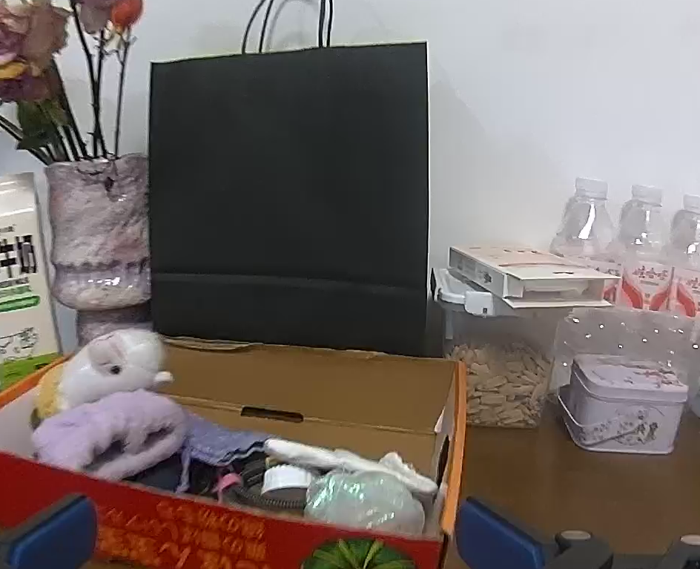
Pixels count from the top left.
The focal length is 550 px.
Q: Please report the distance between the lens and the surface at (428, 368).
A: 0.441 metres.
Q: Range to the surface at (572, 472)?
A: 0.401 metres.
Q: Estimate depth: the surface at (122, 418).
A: 0.297 metres.
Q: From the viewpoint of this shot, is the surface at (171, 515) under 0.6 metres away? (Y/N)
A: Y.
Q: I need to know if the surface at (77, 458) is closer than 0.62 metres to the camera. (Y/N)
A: Y.
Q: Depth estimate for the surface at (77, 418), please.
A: 0.291 metres.
